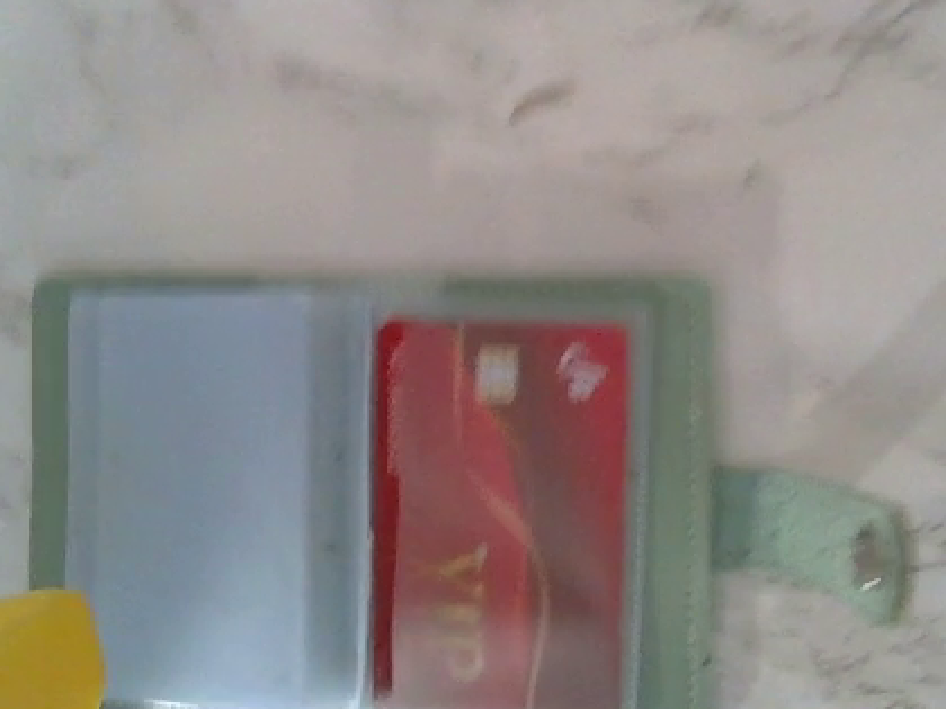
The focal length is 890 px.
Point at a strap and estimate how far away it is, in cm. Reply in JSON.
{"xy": [809, 530], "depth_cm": 18.6}
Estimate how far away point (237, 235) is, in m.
0.207
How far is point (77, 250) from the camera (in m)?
0.214
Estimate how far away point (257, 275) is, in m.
0.206
